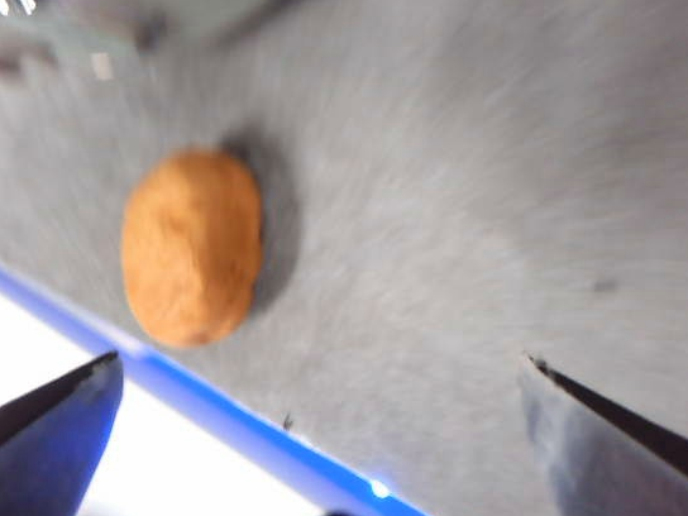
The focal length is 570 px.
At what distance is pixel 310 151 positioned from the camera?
268mm

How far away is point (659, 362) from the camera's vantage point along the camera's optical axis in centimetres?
21.6

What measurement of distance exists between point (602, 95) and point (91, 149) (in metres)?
0.266

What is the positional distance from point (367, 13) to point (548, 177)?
10.5 centimetres

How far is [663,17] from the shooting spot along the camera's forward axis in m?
0.203

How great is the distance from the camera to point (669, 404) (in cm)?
21.6

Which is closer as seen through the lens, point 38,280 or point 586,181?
point 586,181

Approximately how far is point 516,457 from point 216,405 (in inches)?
6.32

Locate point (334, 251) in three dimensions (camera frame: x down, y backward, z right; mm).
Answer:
(-3, -269, -5)

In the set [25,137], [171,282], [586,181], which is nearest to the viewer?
[586,181]

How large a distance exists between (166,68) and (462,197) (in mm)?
171

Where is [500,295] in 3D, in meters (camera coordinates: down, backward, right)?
(0.016, -0.238, 0.065)

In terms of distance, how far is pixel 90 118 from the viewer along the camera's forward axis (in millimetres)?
325

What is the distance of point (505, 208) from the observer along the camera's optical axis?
0.233m

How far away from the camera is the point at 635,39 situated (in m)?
0.207

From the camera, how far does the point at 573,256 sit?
0.224m

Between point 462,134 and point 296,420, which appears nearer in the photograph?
point 462,134

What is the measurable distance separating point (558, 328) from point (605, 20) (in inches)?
4.59

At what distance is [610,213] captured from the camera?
21.7 centimetres

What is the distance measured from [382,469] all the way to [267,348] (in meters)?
0.082

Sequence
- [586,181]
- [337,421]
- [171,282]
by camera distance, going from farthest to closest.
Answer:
1. [337,421]
2. [171,282]
3. [586,181]

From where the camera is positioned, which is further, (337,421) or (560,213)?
(337,421)

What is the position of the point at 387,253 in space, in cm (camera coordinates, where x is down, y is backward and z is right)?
(-0.2, -25.8, 2.0)
